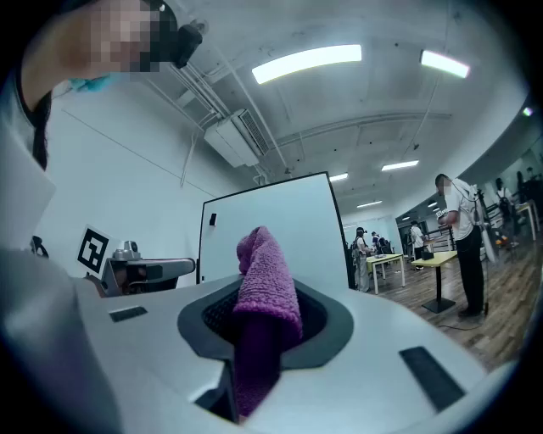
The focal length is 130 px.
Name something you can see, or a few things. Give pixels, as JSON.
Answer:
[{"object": "purple cloth", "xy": [265, 288]}]

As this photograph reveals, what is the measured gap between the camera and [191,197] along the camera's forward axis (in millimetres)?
1577

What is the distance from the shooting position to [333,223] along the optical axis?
0.779 m

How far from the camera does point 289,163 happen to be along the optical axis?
342.2 cm

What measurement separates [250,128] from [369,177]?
15.703 ft

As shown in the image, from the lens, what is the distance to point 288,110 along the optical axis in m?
1.872

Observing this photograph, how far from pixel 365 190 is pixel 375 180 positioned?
25.95 inches

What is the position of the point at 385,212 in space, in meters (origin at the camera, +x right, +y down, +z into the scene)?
(4.954, -0.057, 4.319)

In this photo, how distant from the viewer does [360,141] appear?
258.0 centimetres

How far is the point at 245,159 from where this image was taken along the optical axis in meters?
2.222

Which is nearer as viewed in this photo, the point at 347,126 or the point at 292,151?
the point at 347,126

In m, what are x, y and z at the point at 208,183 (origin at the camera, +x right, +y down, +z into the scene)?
(-0.961, -0.484, 1.920)

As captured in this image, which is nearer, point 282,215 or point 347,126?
point 282,215

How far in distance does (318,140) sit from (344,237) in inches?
109.68

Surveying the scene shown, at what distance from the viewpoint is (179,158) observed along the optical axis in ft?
4.727

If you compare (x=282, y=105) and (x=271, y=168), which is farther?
(x=271, y=168)

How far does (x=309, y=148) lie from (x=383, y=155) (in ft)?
8.135

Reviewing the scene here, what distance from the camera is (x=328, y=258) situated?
73.1 centimetres
